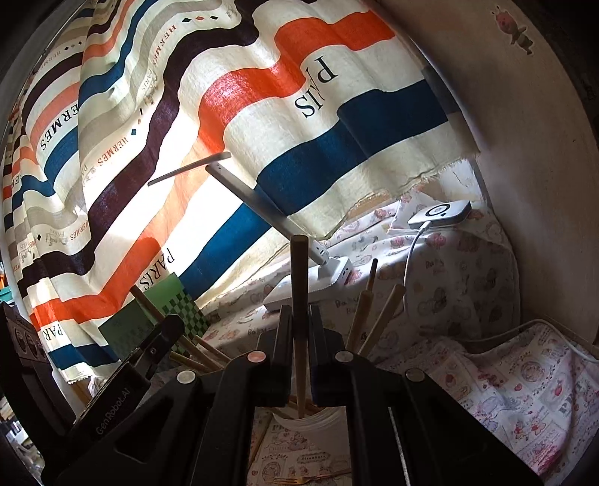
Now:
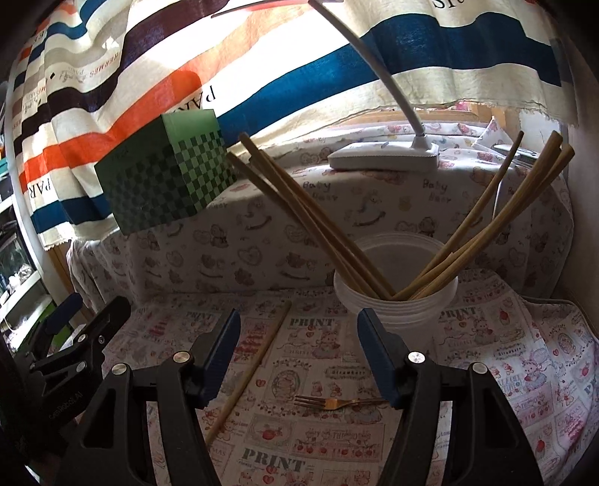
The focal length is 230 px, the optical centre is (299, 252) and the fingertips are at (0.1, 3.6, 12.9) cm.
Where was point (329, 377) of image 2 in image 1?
[300, 462]
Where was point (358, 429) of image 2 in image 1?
out of view
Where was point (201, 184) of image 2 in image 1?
[181, 340]
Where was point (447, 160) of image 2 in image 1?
[360, 266]
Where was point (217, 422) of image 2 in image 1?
out of view
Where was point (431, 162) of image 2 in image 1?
[333, 289]
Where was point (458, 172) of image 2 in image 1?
[364, 281]
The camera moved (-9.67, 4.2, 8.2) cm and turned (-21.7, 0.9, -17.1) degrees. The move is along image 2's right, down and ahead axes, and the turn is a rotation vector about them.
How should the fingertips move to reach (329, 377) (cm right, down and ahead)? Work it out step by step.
In image 1: (300, 462)
Lens distortion: too large to triangulate
Depth: about 19.5 cm
Right of the camera: about 2.9 cm
Down from the camera: about 12.0 cm
Offset = (right, down, depth) - fingertips = (2.9, 12.0, 19.5) - (0.1, 3.6, 12.9) = (2.8, 8.4, 6.6) cm
Is that point where the fingertips would close? no
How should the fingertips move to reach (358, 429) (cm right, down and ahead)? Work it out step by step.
In image 1: out of view, so can't triangulate
Depth: about 14.2 cm
Right of the camera: about 4.8 cm
Down from the camera: about 14.5 cm
Offset = (right, down, depth) - fingertips = (4.8, 14.5, 14.2) - (0.1, 3.6, 12.9) = (4.7, 10.9, 1.3) cm
Is that point where the fingertips would close? no
